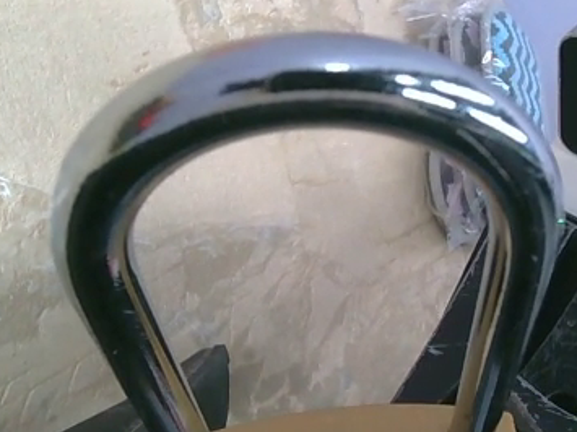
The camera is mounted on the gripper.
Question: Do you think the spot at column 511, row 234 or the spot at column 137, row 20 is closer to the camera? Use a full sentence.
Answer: In this photo, of the spot at column 511, row 234 and the spot at column 137, row 20, the one closer to the camera is the spot at column 511, row 234.

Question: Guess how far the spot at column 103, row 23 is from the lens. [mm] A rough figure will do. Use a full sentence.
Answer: In this image, the depth of the spot at column 103, row 23 is roughly 239 millimeters.

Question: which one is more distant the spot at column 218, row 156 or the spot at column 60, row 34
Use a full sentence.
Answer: Between the spot at column 218, row 156 and the spot at column 60, row 34, the object deeper in the scene is the spot at column 218, row 156.

